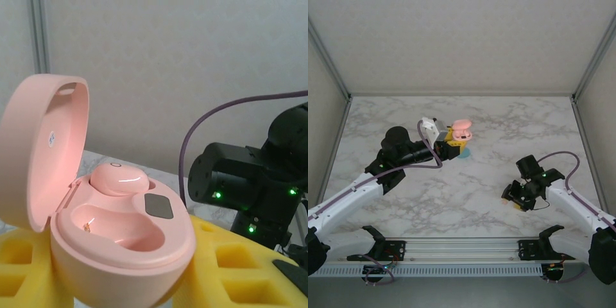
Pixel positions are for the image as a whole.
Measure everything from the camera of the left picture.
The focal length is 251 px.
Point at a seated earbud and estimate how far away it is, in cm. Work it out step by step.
Location: (119, 179)
Edges: (90, 180), (148, 180)
Size in the image = 148 - 90 = 58 px
Real size ≈ 2.1 cm
Depth = focal length × real size / size in the image = 251 × 2.1 / 58 = 9.1 cm
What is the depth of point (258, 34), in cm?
54.6
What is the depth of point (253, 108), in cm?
61.8
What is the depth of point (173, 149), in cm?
75.4
